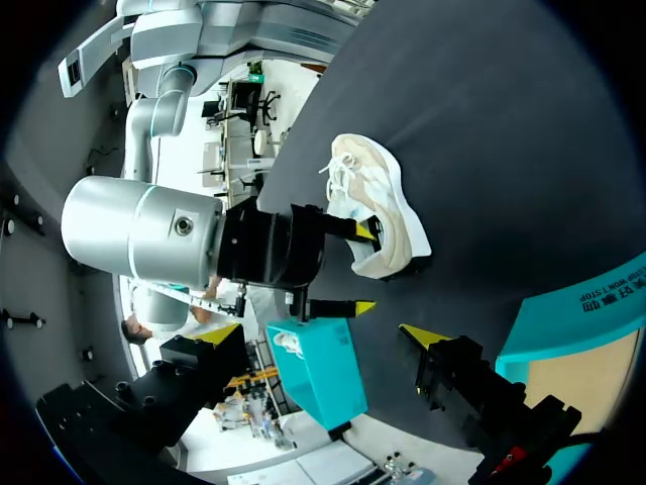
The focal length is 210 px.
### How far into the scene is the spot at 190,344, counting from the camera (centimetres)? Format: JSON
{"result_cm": 6.9}

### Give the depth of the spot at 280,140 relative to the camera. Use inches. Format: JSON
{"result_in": 105.0}

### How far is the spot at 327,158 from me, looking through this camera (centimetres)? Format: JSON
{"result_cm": 51.5}

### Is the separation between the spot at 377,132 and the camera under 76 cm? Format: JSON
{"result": true}

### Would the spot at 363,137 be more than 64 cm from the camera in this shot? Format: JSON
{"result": false}

